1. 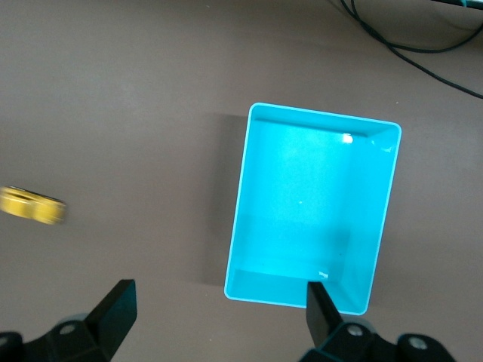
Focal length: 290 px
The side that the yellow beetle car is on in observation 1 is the left.
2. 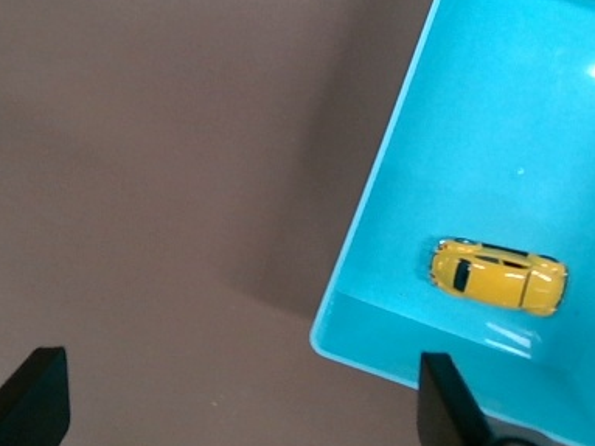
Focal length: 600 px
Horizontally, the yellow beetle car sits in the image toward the right.
